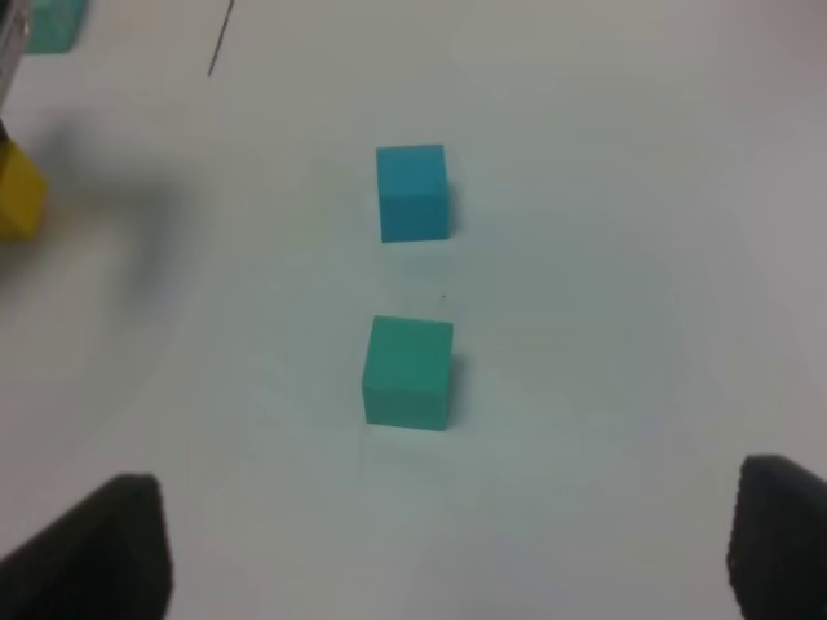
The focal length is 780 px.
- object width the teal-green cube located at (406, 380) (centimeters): 3.9
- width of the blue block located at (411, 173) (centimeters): 4.0
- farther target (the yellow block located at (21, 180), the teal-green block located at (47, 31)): teal-green block
